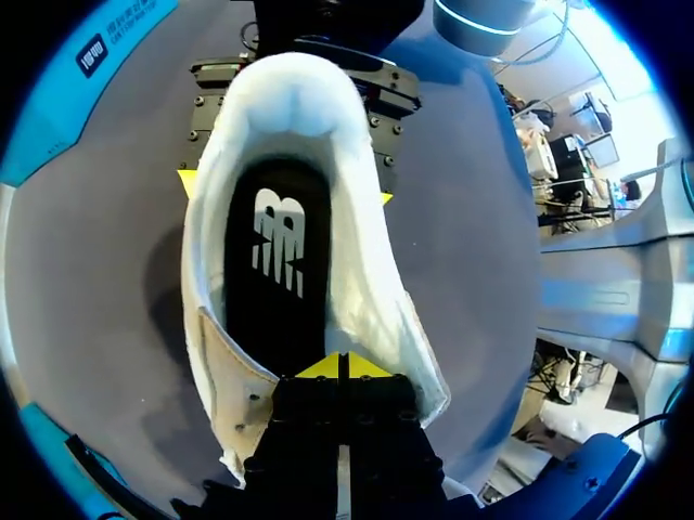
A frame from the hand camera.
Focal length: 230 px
distance camera point (406, 213)
No need to be exact. Answer: roughly 7 inches
distance camera point (412, 365)
No need to be exact. Answer: roughly 3 inches
distance camera point (431, 248)
No need to be exact. Answer: roughly 8 inches
